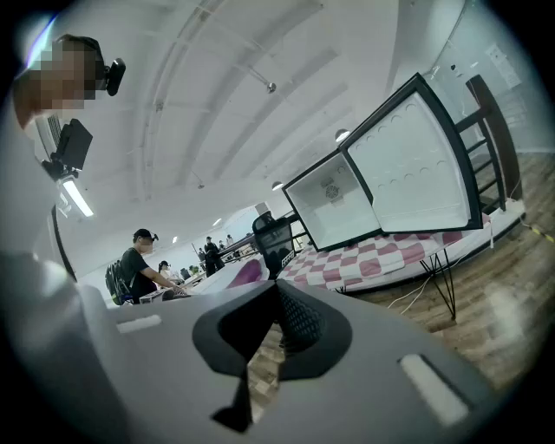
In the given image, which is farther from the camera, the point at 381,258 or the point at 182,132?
the point at 182,132

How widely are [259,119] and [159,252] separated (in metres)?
6.344

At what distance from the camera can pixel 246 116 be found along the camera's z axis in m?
2.827

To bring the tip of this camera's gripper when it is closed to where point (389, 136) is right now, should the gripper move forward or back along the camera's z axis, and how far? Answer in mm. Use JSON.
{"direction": "forward", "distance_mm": 216}

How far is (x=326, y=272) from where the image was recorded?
60.9 cm

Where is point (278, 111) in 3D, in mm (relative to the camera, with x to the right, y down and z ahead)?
(19, -2977, 3020)

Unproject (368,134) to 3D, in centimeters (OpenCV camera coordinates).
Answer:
(34.1, -32.0, 38.8)

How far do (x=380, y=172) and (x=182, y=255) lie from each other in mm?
6245

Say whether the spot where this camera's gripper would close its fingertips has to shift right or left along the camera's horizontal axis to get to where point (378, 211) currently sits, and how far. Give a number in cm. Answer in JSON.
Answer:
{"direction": "right", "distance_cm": 43.8}

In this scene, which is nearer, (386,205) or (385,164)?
(385,164)

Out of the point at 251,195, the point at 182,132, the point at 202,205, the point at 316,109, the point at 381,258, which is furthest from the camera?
the point at 251,195

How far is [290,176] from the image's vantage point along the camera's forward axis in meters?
5.162

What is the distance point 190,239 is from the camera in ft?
16.027

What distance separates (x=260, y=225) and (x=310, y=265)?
0.836 metres

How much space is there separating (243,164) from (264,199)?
1795 millimetres

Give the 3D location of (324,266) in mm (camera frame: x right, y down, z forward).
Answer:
(252, 257, 663)

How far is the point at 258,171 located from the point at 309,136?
2444mm

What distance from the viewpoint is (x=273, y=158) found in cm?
499.8

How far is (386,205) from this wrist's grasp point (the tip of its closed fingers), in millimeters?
589

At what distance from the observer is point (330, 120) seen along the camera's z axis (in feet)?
12.177

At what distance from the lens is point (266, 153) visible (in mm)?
4598

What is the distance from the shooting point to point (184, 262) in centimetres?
448.2

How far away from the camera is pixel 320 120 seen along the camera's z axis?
12.266 feet

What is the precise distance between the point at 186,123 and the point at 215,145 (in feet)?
3.539

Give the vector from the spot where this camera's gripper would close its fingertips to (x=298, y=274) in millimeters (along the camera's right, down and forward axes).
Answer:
(130, 278, 637)

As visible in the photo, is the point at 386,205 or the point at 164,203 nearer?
the point at 386,205

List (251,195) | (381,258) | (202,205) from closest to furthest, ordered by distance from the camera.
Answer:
(381,258) < (202,205) < (251,195)
